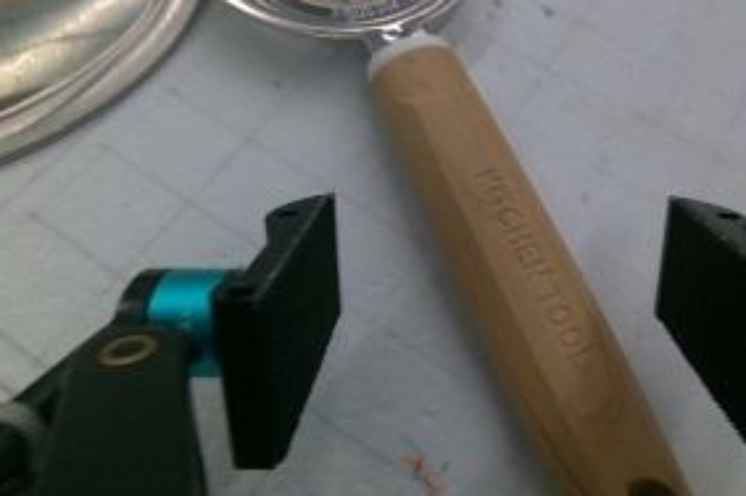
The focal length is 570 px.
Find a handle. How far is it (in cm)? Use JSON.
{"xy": [560, 360], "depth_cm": 9.7}
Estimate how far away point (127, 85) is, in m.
0.133
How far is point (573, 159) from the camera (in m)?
0.136
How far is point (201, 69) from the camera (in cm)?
13.8
